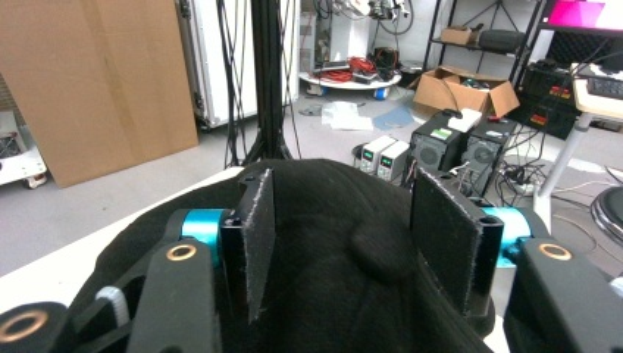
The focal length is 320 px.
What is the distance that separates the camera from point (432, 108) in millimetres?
2498

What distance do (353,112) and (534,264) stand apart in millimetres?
2521

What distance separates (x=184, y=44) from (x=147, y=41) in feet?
0.722

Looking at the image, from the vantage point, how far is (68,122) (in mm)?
1482

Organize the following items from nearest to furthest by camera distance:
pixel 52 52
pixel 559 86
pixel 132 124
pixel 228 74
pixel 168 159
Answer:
pixel 228 74 → pixel 52 52 → pixel 132 124 → pixel 168 159 → pixel 559 86

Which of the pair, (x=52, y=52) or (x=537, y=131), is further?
(x=537, y=131)

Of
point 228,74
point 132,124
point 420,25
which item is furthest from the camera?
point 420,25

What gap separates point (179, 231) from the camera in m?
0.072

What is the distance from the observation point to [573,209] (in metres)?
1.586

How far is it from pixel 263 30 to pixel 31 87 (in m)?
1.043

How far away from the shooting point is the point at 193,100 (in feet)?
6.240

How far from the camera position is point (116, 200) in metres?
1.543

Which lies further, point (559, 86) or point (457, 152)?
point (559, 86)

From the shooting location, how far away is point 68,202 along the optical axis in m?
1.523

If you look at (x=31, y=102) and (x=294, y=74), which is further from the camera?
(x=294, y=74)

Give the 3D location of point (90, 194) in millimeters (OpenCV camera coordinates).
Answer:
(-1098, 93, 1578)

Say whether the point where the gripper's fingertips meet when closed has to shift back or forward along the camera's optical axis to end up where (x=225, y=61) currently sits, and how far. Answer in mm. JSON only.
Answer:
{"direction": "forward", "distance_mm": 989}

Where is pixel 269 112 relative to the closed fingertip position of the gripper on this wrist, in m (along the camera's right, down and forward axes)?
(-0.182, -0.271, 1.218)

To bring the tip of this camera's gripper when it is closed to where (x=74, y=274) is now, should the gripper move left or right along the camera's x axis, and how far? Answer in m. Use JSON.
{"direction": "left", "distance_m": 0.319}

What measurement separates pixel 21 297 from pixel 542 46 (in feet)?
10.528

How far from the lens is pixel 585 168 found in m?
1.919

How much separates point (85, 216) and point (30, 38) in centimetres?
76.2

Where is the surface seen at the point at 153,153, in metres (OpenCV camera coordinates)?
(-0.897, -0.127, 1.812)

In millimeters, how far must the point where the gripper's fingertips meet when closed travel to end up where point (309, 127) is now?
2200

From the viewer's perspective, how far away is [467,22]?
2779mm

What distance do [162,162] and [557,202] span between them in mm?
2148

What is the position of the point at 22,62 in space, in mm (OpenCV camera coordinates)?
(-1172, -461, 1291)
